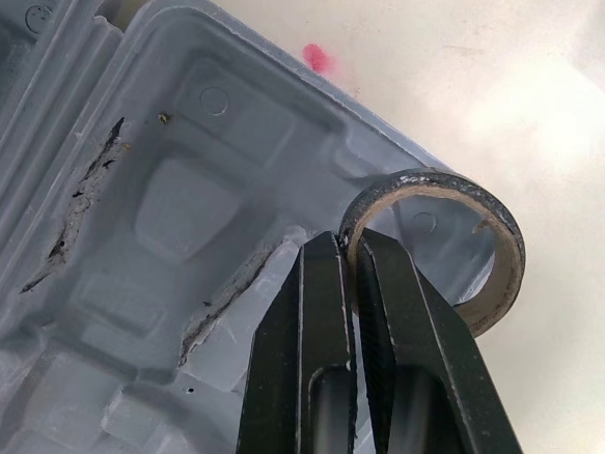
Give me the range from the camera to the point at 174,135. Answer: around 0.114 m
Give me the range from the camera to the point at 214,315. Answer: around 0.125 m
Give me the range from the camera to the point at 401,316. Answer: around 0.064 m
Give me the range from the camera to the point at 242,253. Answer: around 0.123 m
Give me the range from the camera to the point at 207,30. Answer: around 0.099 m
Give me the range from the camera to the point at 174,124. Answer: around 0.113 m
